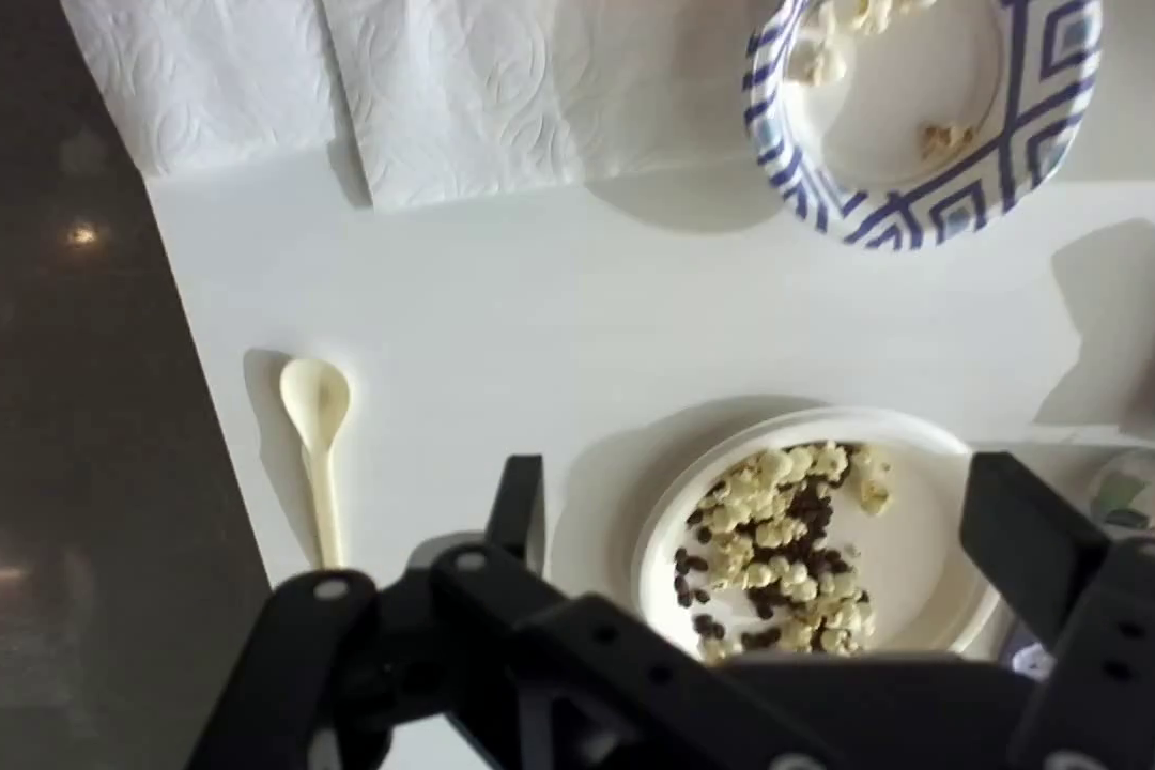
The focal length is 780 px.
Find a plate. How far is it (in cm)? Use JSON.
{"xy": [982, 65], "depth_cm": 35.4}
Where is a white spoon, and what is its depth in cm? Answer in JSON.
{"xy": [317, 397], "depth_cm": 41.0}
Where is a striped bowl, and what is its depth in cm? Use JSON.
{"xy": [910, 215], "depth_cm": 35.6}
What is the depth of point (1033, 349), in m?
0.419
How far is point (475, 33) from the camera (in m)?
0.342
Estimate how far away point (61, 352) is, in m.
1.149
